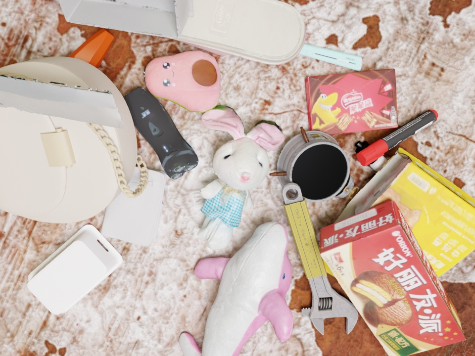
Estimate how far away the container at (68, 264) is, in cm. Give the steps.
Edge pixels: (37, 300), (107, 239)
Physical span parallel to the image plane ~ 13.5 cm
Span in pixels = sqrt((107 - 37)**2 + (300 - 239)**2) = 93 px
Focal length ~ 450 px
Distance = focal length * physical span / span in pixels = 450 * 13.5 / 93 = 65.3 cm
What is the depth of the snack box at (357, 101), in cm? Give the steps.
Edge pixels: (307, 106), (397, 97)
Physical span parallel to the image plane ~ 13.6 cm
Span in pixels = sqrt((397 - 307)**2 + (106 - 97)**2) = 90 px
Distance = focal length * physical span / span in pixels = 450 * 13.6 / 90 = 68.0 cm
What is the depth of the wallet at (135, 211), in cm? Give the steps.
Edge pixels: (149, 169), (131, 243)
Physical span parallel to the image plane ~ 11.3 cm
Span in pixels = sqrt((149 - 131)**2 + (243 - 169)**2) = 76 px
Distance = focal length * physical span / span in pixels = 450 * 11.3 / 76 = 66.9 cm
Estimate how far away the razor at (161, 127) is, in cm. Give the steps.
Edge pixels: (131, 90), (185, 172)
Physical span parallel to the image plane ~ 13.9 cm
Span in pixels = sqrt((185 - 131)**2 + (172 - 90)**2) = 98 px
Distance = focal length * physical span / span in pixels = 450 * 13.9 / 98 = 63.8 cm
